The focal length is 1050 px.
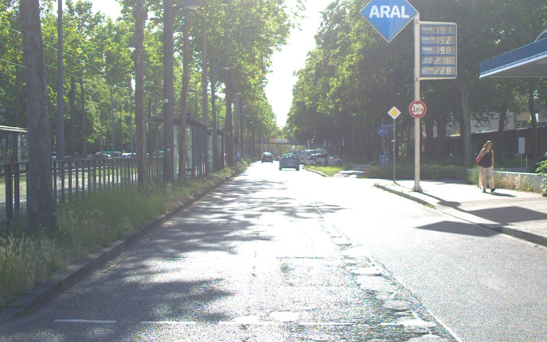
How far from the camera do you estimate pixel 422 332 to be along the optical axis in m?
8.94

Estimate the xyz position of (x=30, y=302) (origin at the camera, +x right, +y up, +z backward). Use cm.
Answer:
(-228, -122, -986)

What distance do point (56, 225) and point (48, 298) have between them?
439 centimetres

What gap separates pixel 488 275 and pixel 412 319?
12.5 ft

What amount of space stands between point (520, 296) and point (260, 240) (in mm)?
7355

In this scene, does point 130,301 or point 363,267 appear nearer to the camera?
point 130,301

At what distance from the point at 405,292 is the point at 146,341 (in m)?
3.90

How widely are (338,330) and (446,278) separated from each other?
4134 mm

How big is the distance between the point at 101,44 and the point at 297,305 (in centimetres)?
6930

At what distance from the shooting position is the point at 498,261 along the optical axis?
14961 mm

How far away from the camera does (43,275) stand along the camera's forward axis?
1076 cm

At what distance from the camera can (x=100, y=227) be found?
1466cm

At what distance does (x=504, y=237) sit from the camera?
1928 cm

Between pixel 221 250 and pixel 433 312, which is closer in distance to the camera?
pixel 433 312

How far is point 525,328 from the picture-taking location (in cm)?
934

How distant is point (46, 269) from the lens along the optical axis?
10.9 metres

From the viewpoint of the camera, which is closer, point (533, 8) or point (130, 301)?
point (130, 301)

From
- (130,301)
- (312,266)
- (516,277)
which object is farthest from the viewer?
(312,266)

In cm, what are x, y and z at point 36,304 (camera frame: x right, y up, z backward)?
(-222, -124, -985)

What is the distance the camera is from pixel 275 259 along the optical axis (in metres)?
14.7

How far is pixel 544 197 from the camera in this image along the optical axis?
29795 mm

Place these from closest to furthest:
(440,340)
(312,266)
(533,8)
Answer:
(440,340)
(312,266)
(533,8)

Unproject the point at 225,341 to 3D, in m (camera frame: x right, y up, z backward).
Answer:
(-0.39, -1.35, -8.42)
